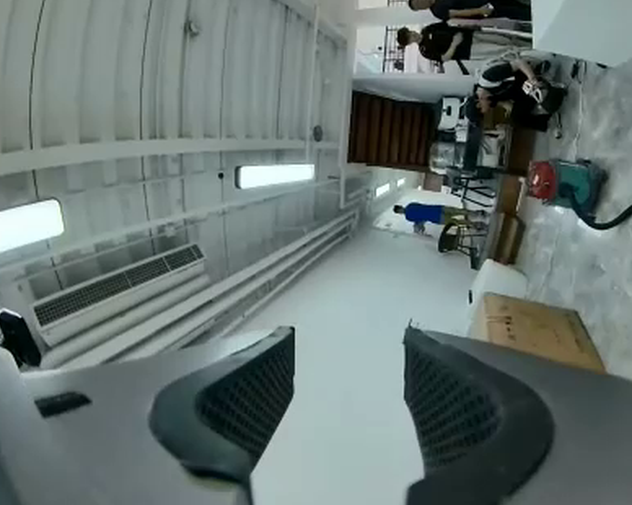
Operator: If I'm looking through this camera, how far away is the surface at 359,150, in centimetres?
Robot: about 405.2 centimetres
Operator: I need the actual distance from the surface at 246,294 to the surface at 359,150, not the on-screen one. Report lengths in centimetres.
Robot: about 310.5 centimetres
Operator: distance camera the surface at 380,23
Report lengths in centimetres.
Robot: about 255.1 centimetres
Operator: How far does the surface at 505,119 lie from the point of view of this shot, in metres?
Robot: about 2.181 metres
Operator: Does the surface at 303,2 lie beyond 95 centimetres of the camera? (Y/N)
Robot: Y
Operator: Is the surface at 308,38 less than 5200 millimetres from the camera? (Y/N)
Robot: Y
